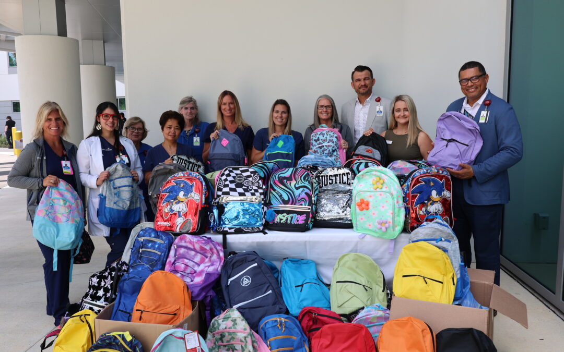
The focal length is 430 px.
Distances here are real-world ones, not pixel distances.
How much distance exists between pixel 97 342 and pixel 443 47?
4598mm

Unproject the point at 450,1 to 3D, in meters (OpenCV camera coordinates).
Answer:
(1.92, -1.98, 4.85)

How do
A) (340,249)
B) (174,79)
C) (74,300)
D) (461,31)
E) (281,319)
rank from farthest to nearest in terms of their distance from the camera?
1. (174,79)
2. (461,31)
3. (74,300)
4. (340,249)
5. (281,319)

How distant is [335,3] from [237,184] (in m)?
3.31

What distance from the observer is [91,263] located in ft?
16.3

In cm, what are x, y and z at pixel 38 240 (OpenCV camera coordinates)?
(-187, 50, 328)

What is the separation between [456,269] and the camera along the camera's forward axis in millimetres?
2756

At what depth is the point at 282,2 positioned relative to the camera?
18.0 ft

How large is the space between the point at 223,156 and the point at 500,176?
8.04 ft

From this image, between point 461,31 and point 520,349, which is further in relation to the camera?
point 461,31

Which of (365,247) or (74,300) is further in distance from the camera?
(74,300)

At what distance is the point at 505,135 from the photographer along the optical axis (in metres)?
3.15

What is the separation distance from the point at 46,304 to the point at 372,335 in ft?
9.55

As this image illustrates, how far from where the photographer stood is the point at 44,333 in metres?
3.23

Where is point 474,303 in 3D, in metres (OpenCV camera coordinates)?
(1.21, 0.80, 2.68)

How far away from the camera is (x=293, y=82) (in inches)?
219

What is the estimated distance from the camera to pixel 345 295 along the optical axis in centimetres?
285

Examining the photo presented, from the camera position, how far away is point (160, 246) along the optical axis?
299cm

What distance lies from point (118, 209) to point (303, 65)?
311 centimetres

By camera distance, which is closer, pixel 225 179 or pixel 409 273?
pixel 409 273

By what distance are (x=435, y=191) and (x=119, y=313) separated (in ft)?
7.60

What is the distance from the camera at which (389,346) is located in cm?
230

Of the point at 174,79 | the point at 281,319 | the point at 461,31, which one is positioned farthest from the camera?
the point at 174,79
